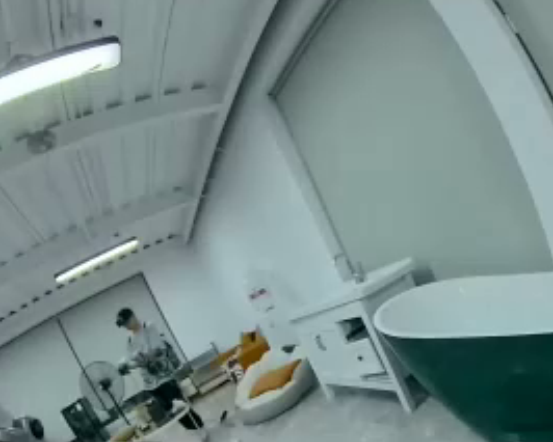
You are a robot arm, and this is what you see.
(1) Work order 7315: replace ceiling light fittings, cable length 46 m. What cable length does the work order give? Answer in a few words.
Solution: 46 m
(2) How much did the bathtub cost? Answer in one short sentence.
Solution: I can't tell its price from the photo.
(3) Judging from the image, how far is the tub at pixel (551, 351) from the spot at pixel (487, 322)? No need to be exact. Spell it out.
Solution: two feet
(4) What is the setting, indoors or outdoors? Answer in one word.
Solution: Indoors
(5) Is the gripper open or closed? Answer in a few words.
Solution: Can't tell; no gripper is visible.
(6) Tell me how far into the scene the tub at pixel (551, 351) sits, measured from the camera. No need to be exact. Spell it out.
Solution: two feet
